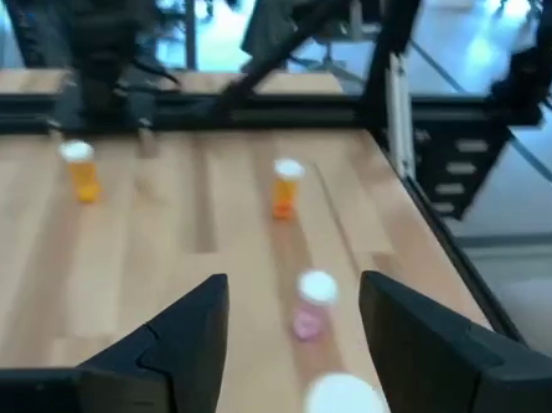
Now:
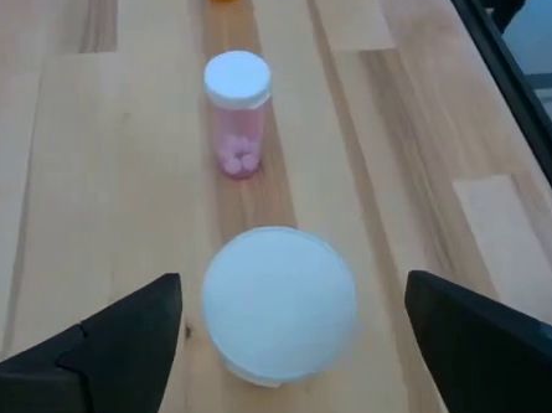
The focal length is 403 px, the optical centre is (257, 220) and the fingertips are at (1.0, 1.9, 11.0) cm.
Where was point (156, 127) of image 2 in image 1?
[249, 304]
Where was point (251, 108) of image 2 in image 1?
[325, 305]
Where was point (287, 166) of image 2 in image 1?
[334, 332]
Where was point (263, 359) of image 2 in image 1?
out of view
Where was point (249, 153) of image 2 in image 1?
[312, 324]
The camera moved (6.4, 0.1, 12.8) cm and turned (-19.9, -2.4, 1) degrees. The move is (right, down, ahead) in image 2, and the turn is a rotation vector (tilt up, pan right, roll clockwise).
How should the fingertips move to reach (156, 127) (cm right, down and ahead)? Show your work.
Same point in image 1: (249, 304)
Lens distortion: small
With the camera's turn undone = (249, 304) rotated by (19.9, 2.4, -1) degrees = (266, 162)
Disparity in x = 266 - 156 = 110 px
Pixels from centre = 266 - 257 = 9 px
Depth = (focal length × move right - pixels from centre × move ahead) / disparity = (403 × 6.4 - 9 × 12.8) / 110 = (2579.2 - 115.2) / 110 = 2464 / 110 = 22.4 cm
Right of the camera = (x - centre x) × depth / focal length = (156 - 257) × 22.4 / 403 = -5.6 cm
Down from the camera = (y - centre y) × depth / focal length = (127 - 220) × 22.4 / 403 = -5.2 cm
Offset = (right, down, depth) - fingertips = (-5.6, -5.2, 22.4) - (1.0, 1.9, 11.0) = (-6.6, -7.1, 11.4) cm
Would the fingertips close on that exact spot? no
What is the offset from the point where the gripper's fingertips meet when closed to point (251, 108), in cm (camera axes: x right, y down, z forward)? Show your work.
Same point in image 1: (325, 305)
Lens distortion: small
With the camera's turn undone = (325, 305) rotated by (19.9, 2.4, -1) degrees = (342, 162)
Disparity in x = 342 - 251 = 91 px
Pixels from centre = 342 - 257 = 85 px
Depth = (focal length × move right - pixels from centre × move ahead) / disparity = (403 × 6.4 - 85 × 12.8) / 91 = (2579.2 - 1088) / 91 = 1491.2 / 91 = 16.4 cm
Right of the camera = (x - centre x) × depth / focal length = (251 - 257) × 16.4 / 403 = -0.2 cm
Down from the camera = (y - centre y) × depth / focal length = (108 - 220) × 16.4 / 403 = -4.6 cm
Offset = (right, down, depth) - fingertips = (-0.2, -4.6, 16.4) - (1.0, 1.9, 11.0) = (-1.2, -6.5, 5.4) cm
Would the fingertips close on that exact spot? no
